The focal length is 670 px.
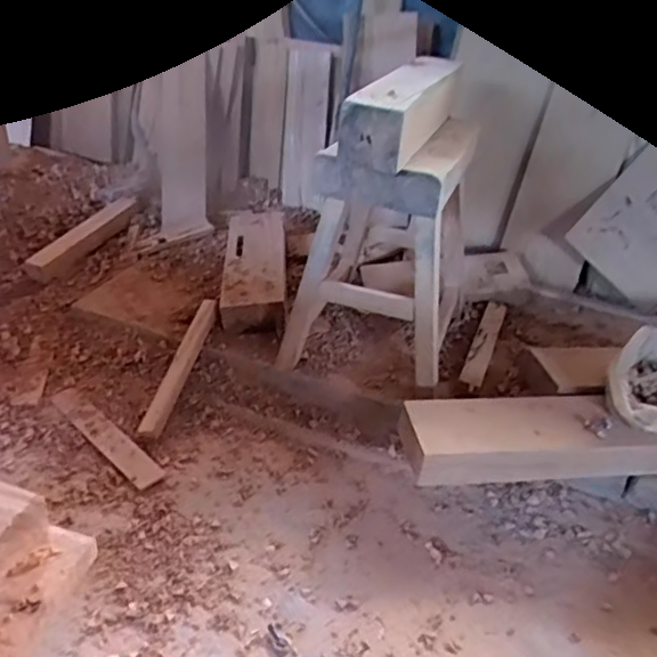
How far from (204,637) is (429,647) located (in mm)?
340

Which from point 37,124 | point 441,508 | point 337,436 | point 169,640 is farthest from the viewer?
point 37,124

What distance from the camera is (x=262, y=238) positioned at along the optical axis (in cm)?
172.8

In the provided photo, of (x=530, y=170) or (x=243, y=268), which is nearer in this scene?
(x=243, y=268)

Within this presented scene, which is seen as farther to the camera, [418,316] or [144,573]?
[418,316]

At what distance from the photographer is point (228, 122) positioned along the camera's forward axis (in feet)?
6.87

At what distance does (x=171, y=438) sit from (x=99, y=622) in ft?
1.32

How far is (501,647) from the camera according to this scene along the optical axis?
1010 millimetres

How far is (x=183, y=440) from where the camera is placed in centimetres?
135.4

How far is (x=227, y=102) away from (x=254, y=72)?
0.410 ft

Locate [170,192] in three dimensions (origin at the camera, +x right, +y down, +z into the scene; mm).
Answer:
(-472, -408, 1999)

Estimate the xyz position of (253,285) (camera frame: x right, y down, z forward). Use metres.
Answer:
(-0.172, -0.098, 1.538)

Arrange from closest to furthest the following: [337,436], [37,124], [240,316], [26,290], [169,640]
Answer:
[169,640] → [337,436] → [240,316] → [26,290] → [37,124]

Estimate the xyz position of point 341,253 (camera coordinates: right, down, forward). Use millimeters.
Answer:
(31, -178, 1588)

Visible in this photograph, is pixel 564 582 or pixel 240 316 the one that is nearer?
pixel 564 582

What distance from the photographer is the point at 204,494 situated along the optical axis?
4.071ft

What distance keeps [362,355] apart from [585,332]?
21.07 inches

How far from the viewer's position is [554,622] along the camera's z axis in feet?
3.44

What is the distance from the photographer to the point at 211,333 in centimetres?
149.1

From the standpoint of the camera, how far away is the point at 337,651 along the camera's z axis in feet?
3.28

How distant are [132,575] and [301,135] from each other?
1370 millimetres

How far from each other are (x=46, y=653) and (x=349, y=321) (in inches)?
35.29

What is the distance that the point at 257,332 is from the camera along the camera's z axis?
149.5cm
